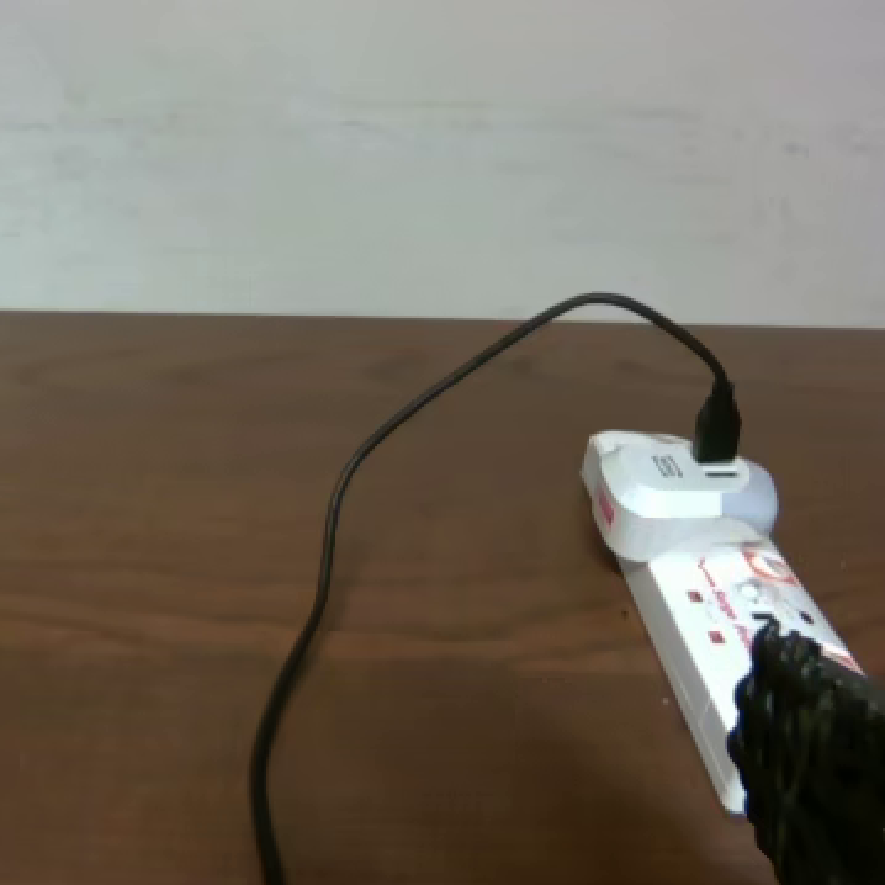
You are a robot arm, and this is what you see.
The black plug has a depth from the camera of 13.2 inches.
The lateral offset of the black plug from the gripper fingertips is 6.4 inches to the right.
